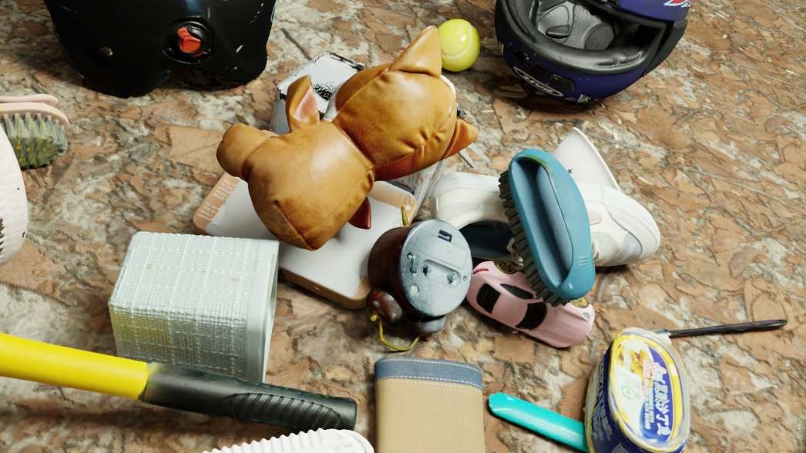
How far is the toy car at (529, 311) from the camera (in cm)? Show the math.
Edges: (471, 274), (589, 332)
Physical size parallel to the image plane ≈ 12.1 cm
Size in pixels = √((589 − 471)² + (332 − 274)²) = 131 px
Focal length ≈ 710 px
Distance = focal length × physical size / size in pixels = 710 × 12.1 / 131 = 65.6 cm
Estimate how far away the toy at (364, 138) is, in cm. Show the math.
Edges: (227, 173), (433, 26)
Physical size parallel to the image plane ≈ 20.8 cm
Size in pixels = √((433 − 227)² + (173 − 26)²) = 253 px
Distance = focal length × physical size / size in pixels = 710 × 20.8 / 253 = 58.4 cm
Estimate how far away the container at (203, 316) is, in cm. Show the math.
Edges: (107, 303), (276, 302)
Physical size parallel to the image plane ≈ 13.0 cm
Size in pixels = √((276 − 107)² + (303 − 302)²) = 169 px
Distance = focal length × physical size / size in pixels = 710 × 13.0 / 169 = 54.6 cm
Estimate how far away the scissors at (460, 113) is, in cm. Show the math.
Edges: (444, 76), (444, 167)
Physical size parallel to the image plane ≈ 9.3 cm
Size in pixels = 167 − 76 = 91 px
Distance = focal length × physical size / size in pixels = 710 × 9.3 / 91 = 72.6 cm
